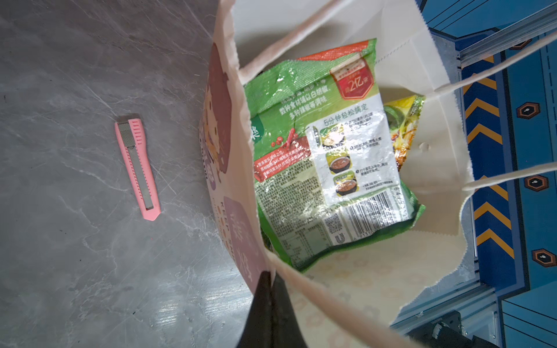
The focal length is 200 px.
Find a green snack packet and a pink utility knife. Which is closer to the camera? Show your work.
Green snack packet: at (335, 201), depth ≈ 14.9 cm
Pink utility knife: at (130, 133), depth ≈ 28.5 cm
Depths: 14.9 < 28.5
Closer: green snack packet
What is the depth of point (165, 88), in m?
0.317
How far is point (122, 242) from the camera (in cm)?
28.5
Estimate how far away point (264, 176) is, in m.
0.149
